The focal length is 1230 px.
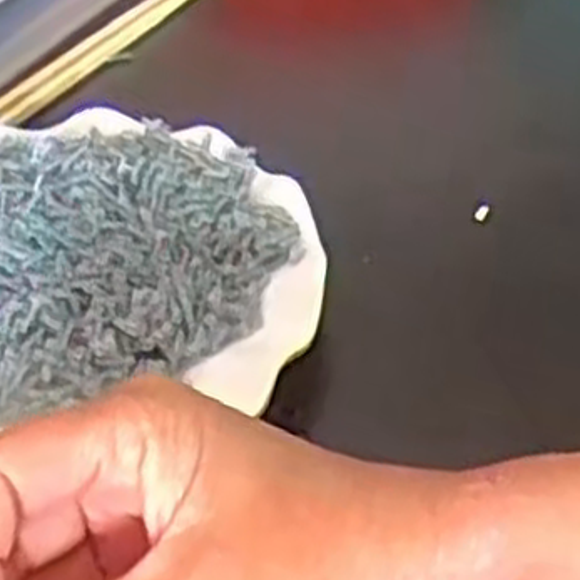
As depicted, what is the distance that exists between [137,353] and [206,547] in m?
0.148

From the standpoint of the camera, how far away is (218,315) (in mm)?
427

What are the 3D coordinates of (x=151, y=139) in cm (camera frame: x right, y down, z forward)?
(-5.5, -6.0, 49.5)

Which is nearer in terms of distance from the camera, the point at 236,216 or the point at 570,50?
the point at 236,216

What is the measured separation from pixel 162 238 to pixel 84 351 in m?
0.051

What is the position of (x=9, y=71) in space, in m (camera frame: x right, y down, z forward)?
(-0.165, -0.129, 0.731)

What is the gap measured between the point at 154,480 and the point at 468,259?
0.228 metres

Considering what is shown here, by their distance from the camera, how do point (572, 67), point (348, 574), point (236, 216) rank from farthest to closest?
point (572, 67), point (236, 216), point (348, 574)

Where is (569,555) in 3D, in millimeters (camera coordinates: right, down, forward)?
(68, 65, 298)

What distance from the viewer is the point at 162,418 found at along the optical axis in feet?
0.968

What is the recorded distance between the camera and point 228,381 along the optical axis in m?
0.409

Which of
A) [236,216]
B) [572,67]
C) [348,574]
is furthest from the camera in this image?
[572,67]

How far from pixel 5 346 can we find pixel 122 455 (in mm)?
150

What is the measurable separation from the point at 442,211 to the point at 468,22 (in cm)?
25.7

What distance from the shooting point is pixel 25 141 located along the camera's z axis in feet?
1.599

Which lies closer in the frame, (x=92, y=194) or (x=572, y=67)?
(x=92, y=194)

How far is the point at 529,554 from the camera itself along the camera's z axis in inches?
11.57

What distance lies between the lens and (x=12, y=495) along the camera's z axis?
28.3cm

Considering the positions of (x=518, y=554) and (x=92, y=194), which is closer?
(x=518, y=554)

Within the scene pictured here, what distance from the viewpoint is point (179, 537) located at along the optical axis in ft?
0.933

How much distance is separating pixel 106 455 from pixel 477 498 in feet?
0.290

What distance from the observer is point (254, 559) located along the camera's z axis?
279 mm

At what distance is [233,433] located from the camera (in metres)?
0.298
